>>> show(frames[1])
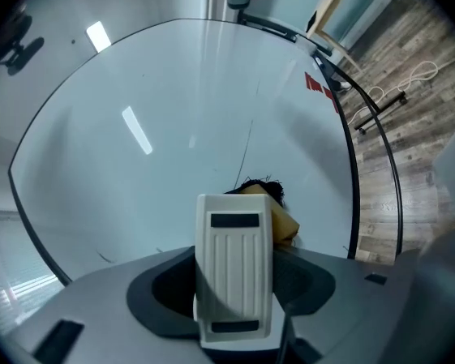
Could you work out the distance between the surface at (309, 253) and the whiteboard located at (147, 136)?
about 0.191 m
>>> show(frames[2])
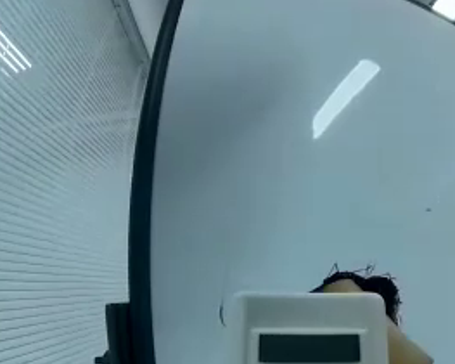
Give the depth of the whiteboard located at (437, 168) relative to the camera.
about 0.317 m
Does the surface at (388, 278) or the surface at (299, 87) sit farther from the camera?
the surface at (299, 87)
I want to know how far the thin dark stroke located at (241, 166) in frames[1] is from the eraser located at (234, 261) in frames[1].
about 0.099 m
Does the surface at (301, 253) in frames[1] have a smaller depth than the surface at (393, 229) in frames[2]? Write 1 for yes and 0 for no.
1
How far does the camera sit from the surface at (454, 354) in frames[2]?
about 0.212 m
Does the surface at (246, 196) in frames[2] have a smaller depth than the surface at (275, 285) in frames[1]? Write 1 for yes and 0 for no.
0
